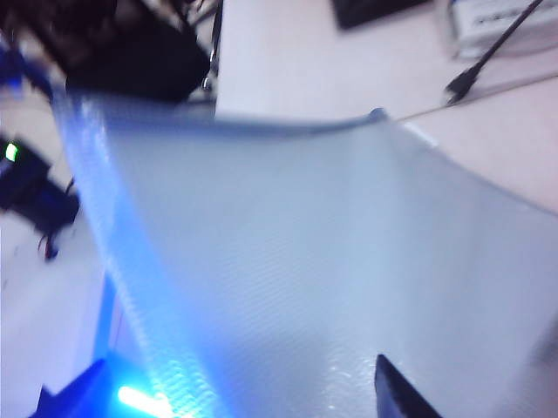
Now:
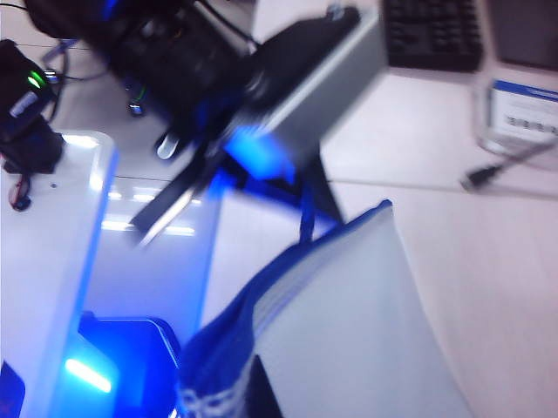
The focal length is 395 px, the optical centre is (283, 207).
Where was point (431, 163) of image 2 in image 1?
[405, 95]
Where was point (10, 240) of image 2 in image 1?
[45, 290]
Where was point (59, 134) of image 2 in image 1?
[72, 193]
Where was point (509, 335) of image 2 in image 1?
[534, 233]
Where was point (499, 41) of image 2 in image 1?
out of view
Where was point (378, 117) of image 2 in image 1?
[344, 77]
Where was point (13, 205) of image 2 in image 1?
[45, 261]
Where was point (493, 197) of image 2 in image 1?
[482, 100]
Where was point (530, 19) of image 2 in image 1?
out of view
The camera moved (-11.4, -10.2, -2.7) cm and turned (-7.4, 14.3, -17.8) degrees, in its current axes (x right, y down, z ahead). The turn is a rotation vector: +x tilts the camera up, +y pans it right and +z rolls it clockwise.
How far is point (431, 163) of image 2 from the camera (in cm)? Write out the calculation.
Match in image 1: (405, 95)
Lens distortion: small
Corrected for the turn = (405, 95) rotated by (7.4, -14.3, 17.8) degrees = (342, 74)
Parallax in x = 342 - 431 = -89 px
Pixels from centre = 342 - 283 = 59 px
Depth = (focal length * move right - pixels from centre * move ahead) / parallax = (395 * (-11.4) - 59 * (-2.7)) / (-89) = (-4503 - (-159.3)) / (-89) = -4343.7 / (-89) = 48.8 cm
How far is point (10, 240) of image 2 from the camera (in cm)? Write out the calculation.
Match in image 1: (45, 290)
Lens distortion: small
Corrected for the turn = (45, 290) rotated by (7.4, -14.3, 17.8) degrees = (-123, 141)
Parallax in x = -123 - 10 = -133 px
Pixels from centre = -123 - 283 = -406 px
Depth = (focal length * move right - pixels from centre * move ahead) / parallax = (395 * (-11.4) - (-406) * (-2.7)) / (-133) = (-4503 - 1096.2) / (-133) = -5599.2 / (-133) = 42.1 cm
